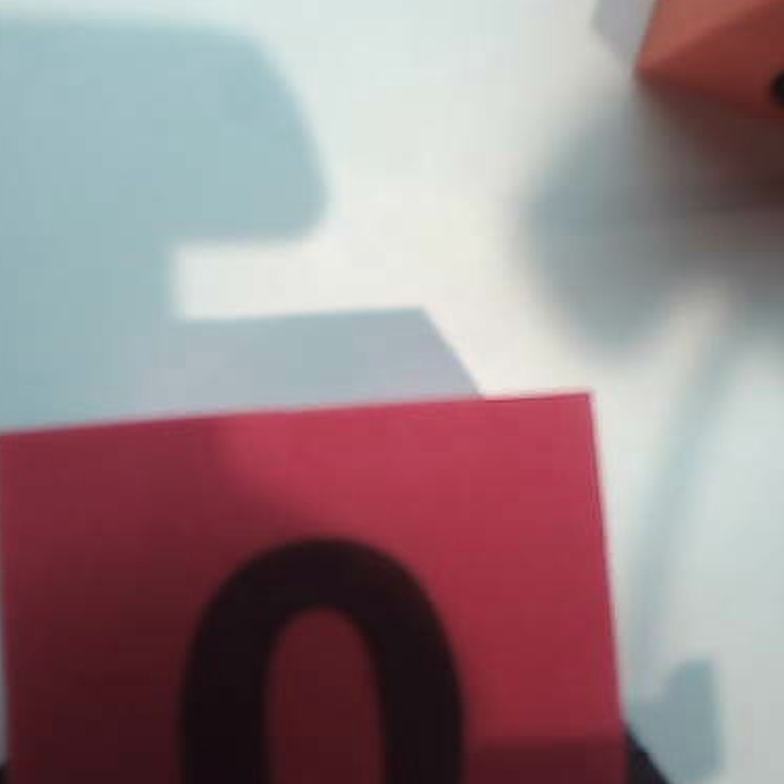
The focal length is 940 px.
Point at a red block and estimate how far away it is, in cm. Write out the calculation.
Position in the image: (324, 622)
Edges: (5, 643), (609, 614)
Size in pixels = sqrt((609 - 5)**2 + (643 - 614)**2) = 605 px
Physical size ~ 4.8 cm
Distance from the camera = focal length * physical size / size in pixels = 940 * 4.8 / 605 = 7.5 cm
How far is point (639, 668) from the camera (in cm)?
14.2
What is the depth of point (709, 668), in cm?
14.4
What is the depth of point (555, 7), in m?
0.135
